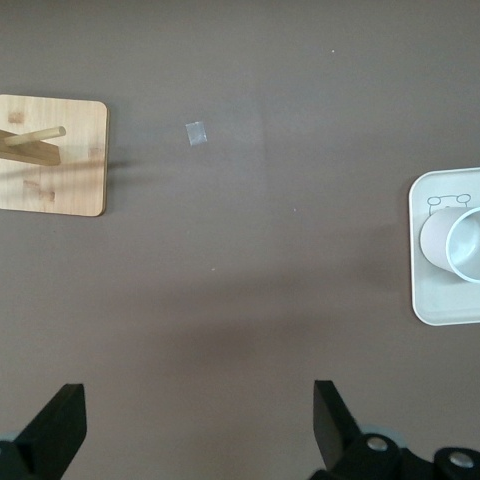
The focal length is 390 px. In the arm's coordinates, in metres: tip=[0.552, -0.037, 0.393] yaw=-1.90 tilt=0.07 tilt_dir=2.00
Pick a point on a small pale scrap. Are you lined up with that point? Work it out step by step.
Small pale scrap: at (197, 135)
Spot straight below the gripper: (232, 250)
Offset right in the image ~ -0.046 m
Offset up in the image ~ 0.163 m
Image right, in the arm's axes = (cos(yaw), sin(yaw)) = (cos(-1.90), sin(-1.90)) = (-0.323, -0.946)
Image up, in the arm's axes = (-sin(yaw), cos(yaw)) = (0.946, -0.323)
Move = offset right * image right + offset up * image up = -0.046 * (-0.323, -0.946) + 0.163 * (0.946, -0.323) = (0.169, -0.009) m
Target = tip + move = (0.552, -0.037) + (0.169, -0.009) = (0.721, -0.046) m
Distance to move = sqrt(0.169**2 + (-0.009)**2) = 0.169 m
Lined up (within 0.02 m)? 0.169 >= 0.02, so no
